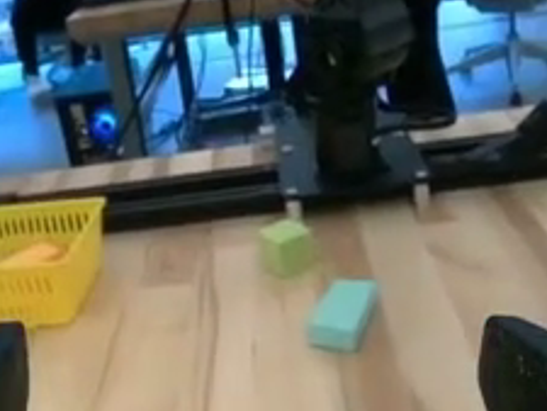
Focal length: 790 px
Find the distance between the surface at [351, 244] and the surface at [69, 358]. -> 24 centimetres
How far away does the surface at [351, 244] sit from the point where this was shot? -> 63 centimetres
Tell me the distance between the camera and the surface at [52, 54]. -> 371 centimetres
